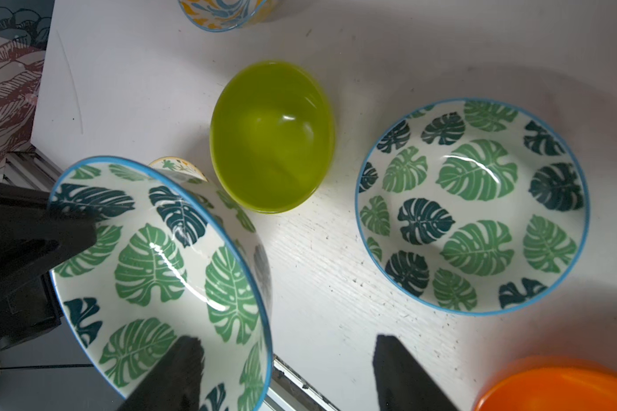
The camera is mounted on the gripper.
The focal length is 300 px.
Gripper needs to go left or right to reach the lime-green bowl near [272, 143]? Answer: Left
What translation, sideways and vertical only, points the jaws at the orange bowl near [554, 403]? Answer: Right by 17.2 centimetres / down by 11.5 centimetres
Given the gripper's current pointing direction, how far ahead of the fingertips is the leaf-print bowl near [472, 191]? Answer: Roughly 11.3 centimetres
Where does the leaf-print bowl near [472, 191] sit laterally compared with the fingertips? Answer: Right by 12.3 centimetres
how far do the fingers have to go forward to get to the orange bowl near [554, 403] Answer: Roughly 5.0 centimetres
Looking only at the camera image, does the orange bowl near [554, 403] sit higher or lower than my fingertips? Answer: Lower
